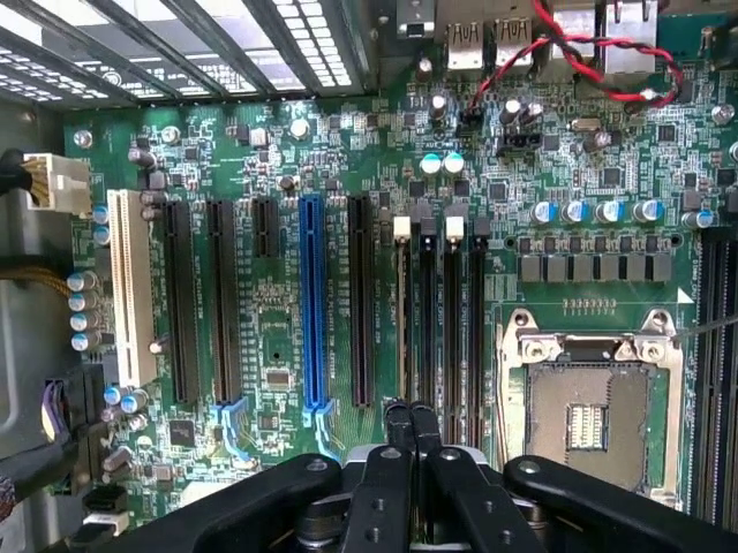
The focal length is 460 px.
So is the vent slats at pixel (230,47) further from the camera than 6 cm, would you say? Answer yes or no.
Yes
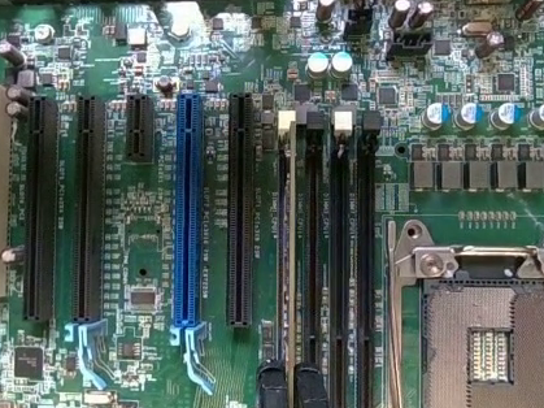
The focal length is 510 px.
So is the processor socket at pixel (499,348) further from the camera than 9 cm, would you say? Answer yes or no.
Yes
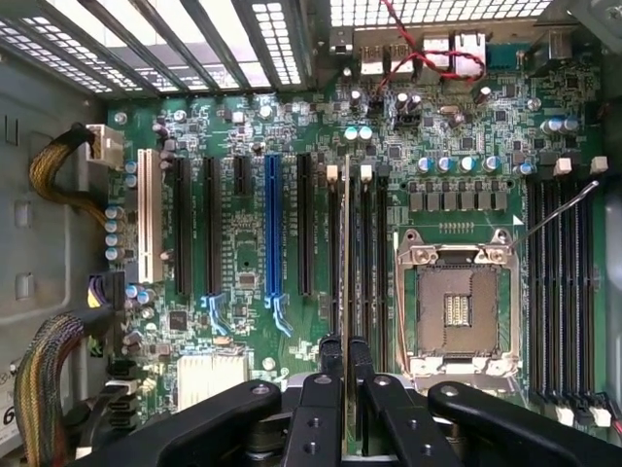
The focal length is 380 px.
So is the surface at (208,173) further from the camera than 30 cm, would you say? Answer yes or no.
No
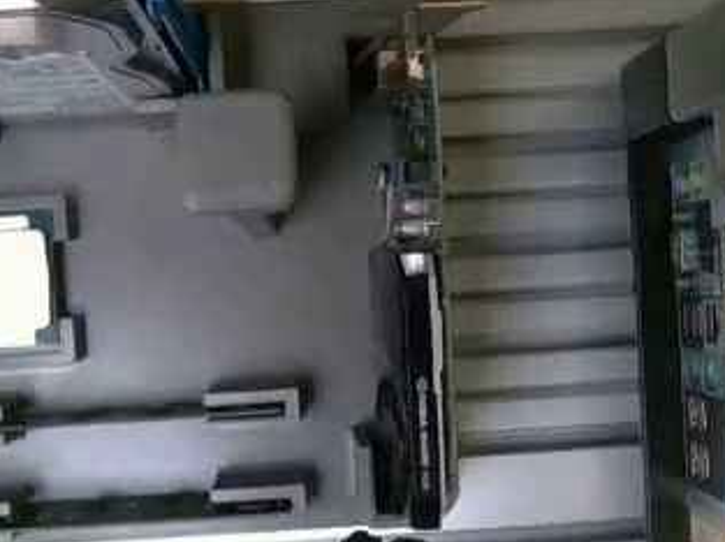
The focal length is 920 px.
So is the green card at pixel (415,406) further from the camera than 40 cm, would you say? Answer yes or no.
No
